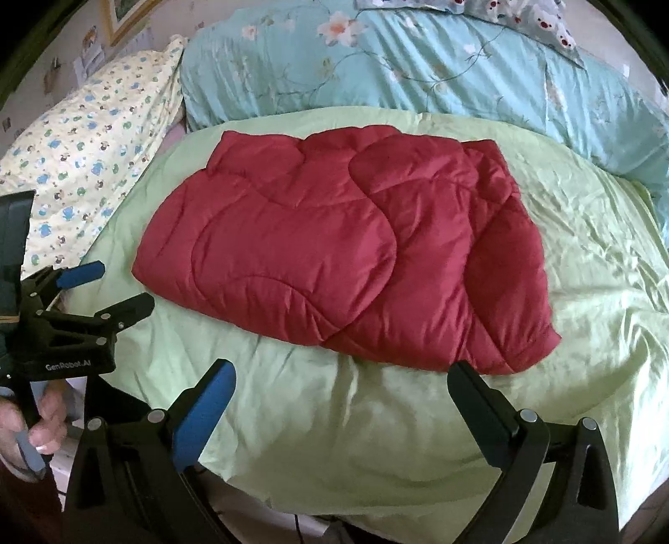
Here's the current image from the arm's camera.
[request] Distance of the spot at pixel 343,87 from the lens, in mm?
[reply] about 489 millimetres
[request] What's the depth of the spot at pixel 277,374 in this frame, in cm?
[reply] about 24.1 centimetres
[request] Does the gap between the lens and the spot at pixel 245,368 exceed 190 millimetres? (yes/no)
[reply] yes
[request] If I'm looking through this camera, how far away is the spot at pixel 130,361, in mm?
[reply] about 240 millimetres
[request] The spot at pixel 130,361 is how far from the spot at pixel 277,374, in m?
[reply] about 0.205 metres
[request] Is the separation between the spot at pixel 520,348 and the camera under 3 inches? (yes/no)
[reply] no
